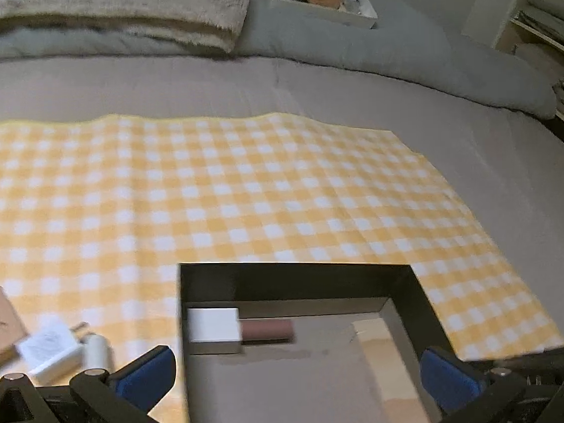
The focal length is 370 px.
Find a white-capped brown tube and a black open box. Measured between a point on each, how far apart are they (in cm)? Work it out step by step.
White-capped brown tube: pixel (266, 330), depth ≈ 29.1 cm
Black open box: pixel (299, 270), depth ≈ 29.1 cm
Difference in the image plane ≈ 5.4 cm
Depth difference = 29.1 - 29.1 = 0.0 cm
Distance = √(difference in the image plane² + depth difference²) = √(5.4² + 0.0²) = 5.4 cm
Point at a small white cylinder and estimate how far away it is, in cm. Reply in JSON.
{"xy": [96, 350], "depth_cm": 23.8}
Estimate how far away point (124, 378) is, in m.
0.097
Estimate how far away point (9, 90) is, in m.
0.461
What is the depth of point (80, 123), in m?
0.447
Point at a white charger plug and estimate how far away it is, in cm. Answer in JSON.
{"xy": [50, 348], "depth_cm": 22.1}
